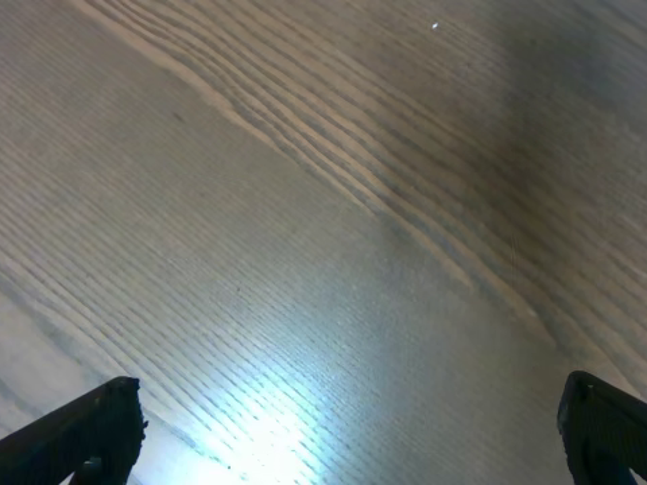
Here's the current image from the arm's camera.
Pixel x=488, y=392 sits 26.8 cm from the camera.
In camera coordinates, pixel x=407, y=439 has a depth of 27.1 cm.
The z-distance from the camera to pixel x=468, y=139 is 28.1 cm.
